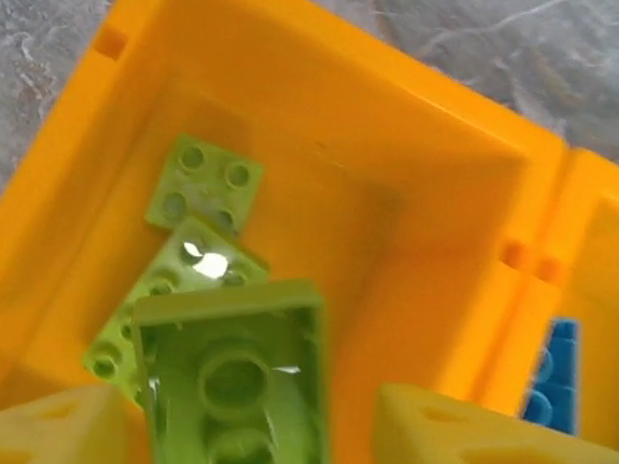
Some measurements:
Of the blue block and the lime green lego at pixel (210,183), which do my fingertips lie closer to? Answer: lime green lego
